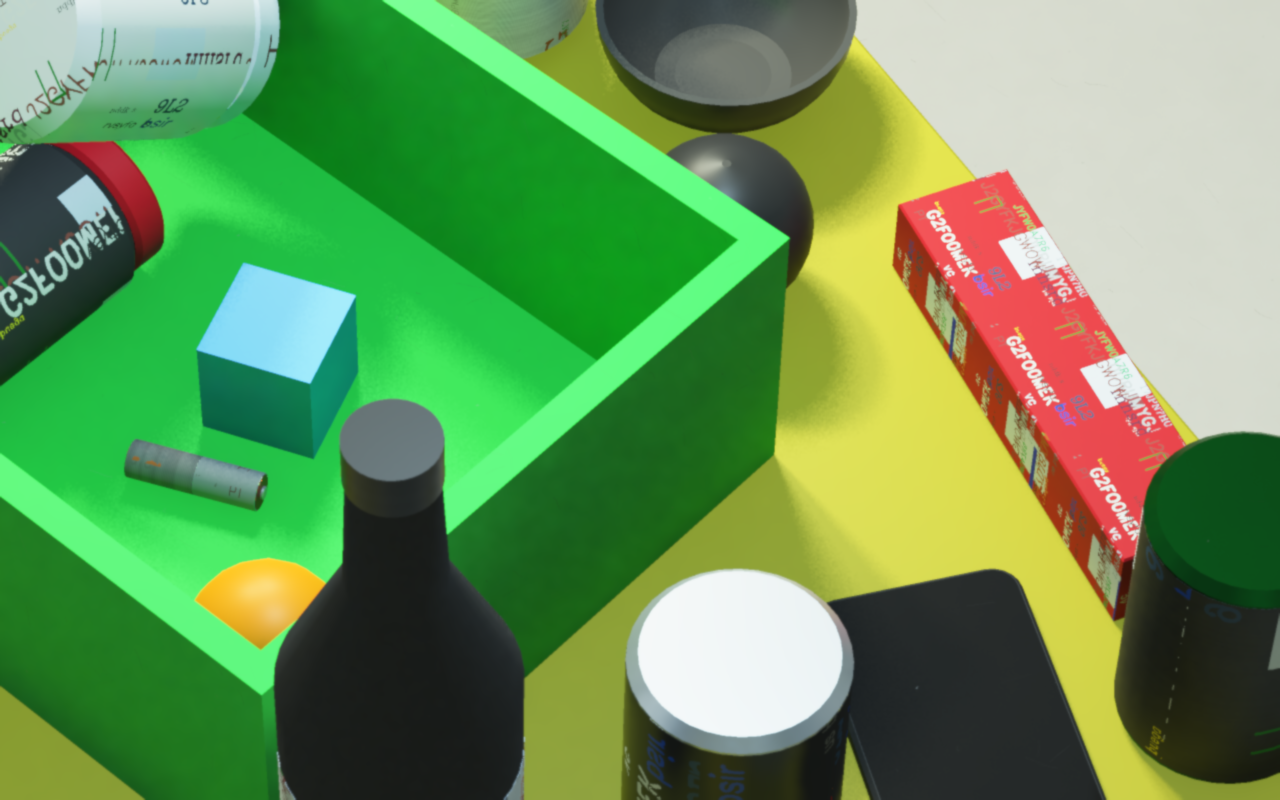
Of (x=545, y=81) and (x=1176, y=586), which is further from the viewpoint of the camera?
(x=545, y=81)

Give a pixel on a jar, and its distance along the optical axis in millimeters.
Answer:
(67, 240), 1748 millimeters

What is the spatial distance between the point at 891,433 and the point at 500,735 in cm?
35.3

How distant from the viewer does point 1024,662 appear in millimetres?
1702

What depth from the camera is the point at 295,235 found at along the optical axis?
1.826m

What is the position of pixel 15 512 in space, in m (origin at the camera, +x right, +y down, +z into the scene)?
(-0.205, 0.037, 1.597)

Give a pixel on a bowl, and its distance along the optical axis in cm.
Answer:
[726,56], 188.6 cm

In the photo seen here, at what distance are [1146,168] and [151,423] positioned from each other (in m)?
1.165

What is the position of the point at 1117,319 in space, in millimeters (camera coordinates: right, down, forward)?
(270, -45, 2751)

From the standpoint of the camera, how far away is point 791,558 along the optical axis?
5.705 ft

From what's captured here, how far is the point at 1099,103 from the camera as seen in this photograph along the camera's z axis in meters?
2.854

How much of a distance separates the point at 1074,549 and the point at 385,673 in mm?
382

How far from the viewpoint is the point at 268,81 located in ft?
6.019

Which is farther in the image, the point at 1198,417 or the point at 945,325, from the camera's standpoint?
the point at 1198,417

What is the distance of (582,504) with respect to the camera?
1662 millimetres

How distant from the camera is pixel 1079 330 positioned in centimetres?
176.1

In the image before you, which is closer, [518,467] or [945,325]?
[518,467]

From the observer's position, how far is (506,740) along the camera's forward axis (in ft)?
4.816

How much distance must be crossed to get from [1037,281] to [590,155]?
0.593 feet
